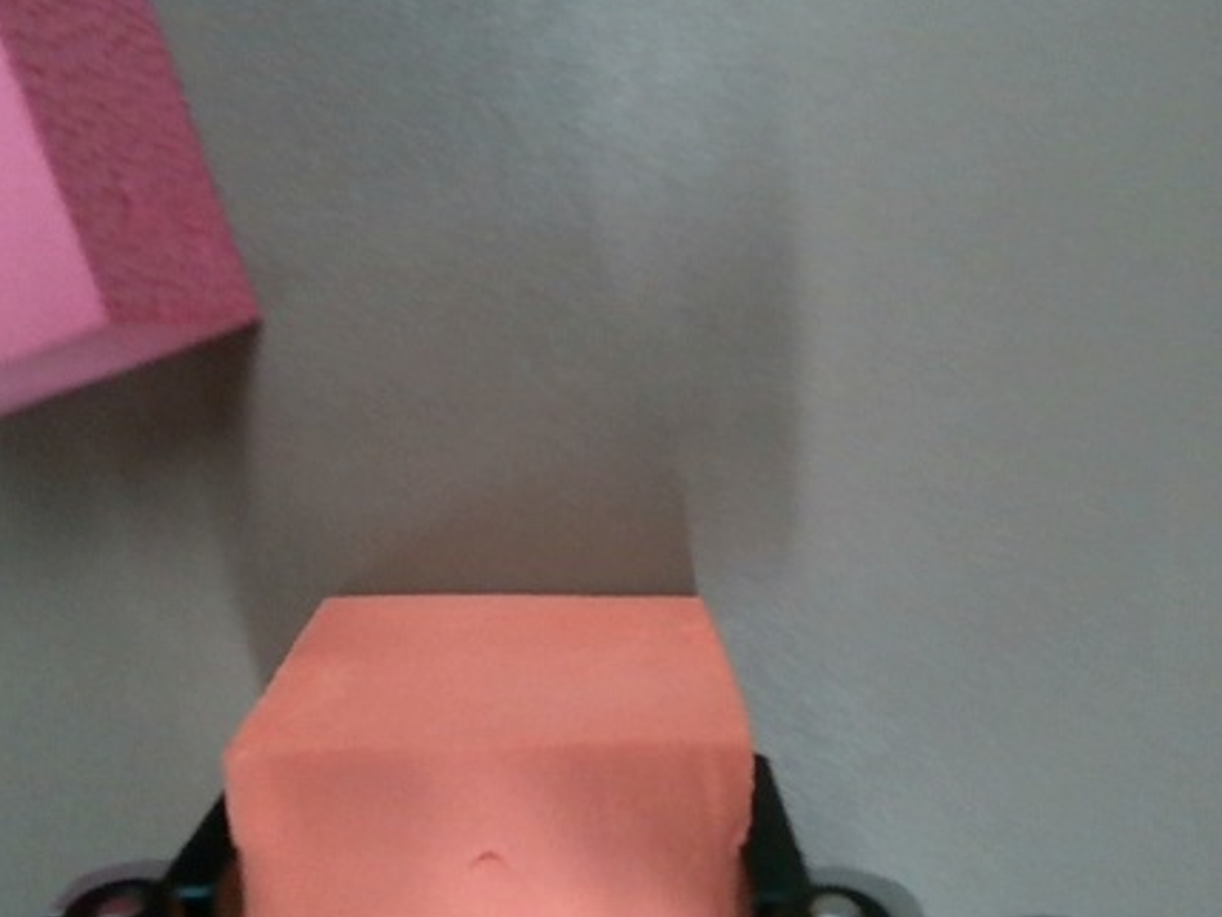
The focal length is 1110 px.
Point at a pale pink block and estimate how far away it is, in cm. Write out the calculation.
Position in the image: (488, 793)
Opposite edges: (240, 848), (739, 848)
Size in the image = 739 − 240 = 499 px
Actual size ≈ 5.8 cm
Depth = focal length × actual size / size in the image = 1110 × 5.8 / 499 = 12.9 cm
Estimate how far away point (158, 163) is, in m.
0.151
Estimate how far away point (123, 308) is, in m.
0.124
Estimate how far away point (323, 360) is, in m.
0.178
